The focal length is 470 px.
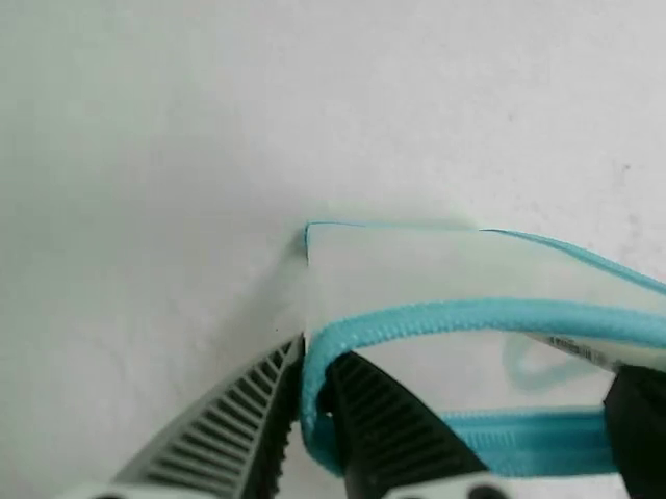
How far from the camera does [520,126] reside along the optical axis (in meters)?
0.280

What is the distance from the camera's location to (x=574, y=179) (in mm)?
285

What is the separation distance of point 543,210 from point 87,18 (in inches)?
11.03

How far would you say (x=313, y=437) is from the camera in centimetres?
11.5

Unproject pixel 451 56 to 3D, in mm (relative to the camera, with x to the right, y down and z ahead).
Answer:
(74, -108, 274)

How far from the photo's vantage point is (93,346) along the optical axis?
269mm

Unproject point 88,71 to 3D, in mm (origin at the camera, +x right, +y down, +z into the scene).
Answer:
(-127, -94, 259)

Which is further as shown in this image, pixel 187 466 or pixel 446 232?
pixel 446 232

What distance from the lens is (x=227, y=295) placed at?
0.273 meters

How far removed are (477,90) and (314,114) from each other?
3.77 inches

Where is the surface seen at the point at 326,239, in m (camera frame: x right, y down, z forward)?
(0.002, -0.002, 0.241)

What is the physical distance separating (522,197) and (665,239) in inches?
3.76

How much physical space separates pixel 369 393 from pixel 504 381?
0.595ft

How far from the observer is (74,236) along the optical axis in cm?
26.4

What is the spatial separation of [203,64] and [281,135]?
0.057m

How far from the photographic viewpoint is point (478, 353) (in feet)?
0.833

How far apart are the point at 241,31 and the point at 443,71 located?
11.7 centimetres

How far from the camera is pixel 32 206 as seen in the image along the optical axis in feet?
0.857

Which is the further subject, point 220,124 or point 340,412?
point 220,124

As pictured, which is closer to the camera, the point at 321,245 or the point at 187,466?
the point at 187,466

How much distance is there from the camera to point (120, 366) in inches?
10.68
